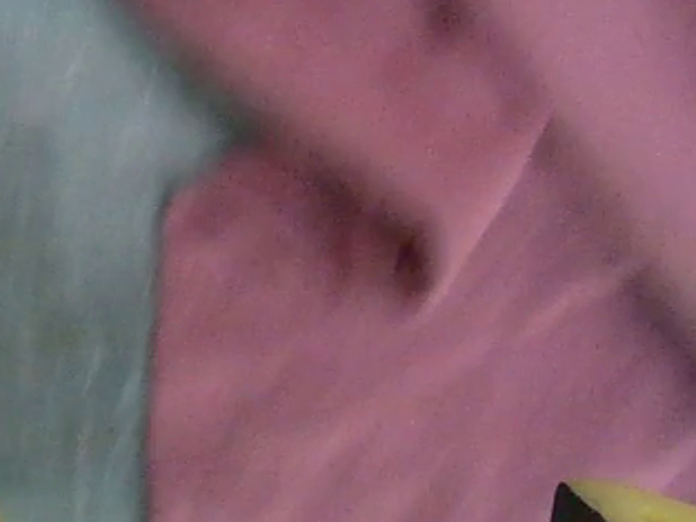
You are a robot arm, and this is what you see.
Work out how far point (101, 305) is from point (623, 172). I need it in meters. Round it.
0.11 meters
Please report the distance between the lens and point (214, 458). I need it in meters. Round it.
0.16 meters
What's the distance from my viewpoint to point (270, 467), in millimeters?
162 millimeters
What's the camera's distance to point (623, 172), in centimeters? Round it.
19 centimeters
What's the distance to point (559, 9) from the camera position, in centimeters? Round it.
18 centimeters
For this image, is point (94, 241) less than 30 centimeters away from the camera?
yes
